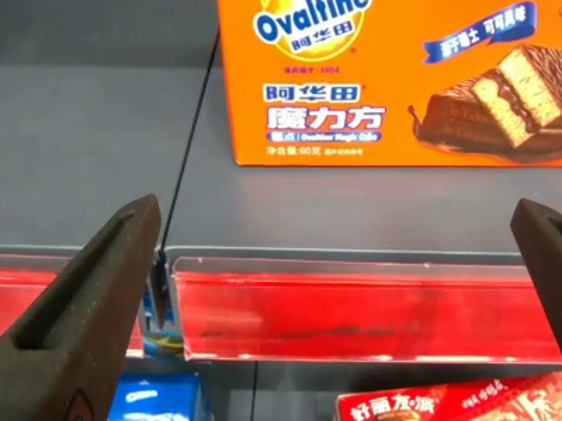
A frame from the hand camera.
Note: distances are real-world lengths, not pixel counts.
Q: What's the distance between the spot at [384, 98] and the spot at [167, 400]?
A: 362mm.
Q: Need the closer of the spot at [488, 350] and the spot at [167, 400] to the camera.
A: The spot at [488, 350].
Q: How far does the spot at [266, 107] lie from the point of view of this shot?
A: 198mm.
Q: Which is closer: the spot at [543, 10], the spot at [99, 338]?
A: The spot at [99, 338].
Q: Estimate the camera's range to the spot at [384, 98].
A: 193mm.
Q: Depth of the spot at [315, 229] from the viewer?
A: 201mm.
Q: Roughly how far is the spot at [488, 350] from the spot at [315, 229] in the actual scene?
A: 92mm.
